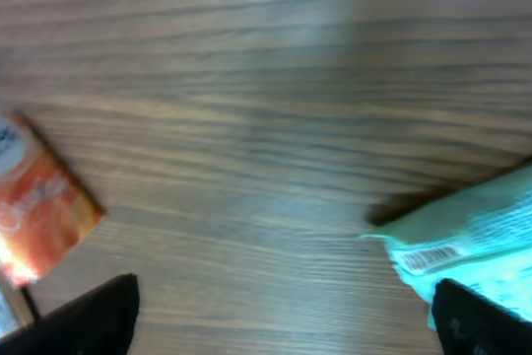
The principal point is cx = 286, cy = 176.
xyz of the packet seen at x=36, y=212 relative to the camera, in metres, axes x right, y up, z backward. [-0.128, -0.019, -0.162]
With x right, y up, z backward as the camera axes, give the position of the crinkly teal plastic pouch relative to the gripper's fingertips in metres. [0.094, 0.009, -0.039]
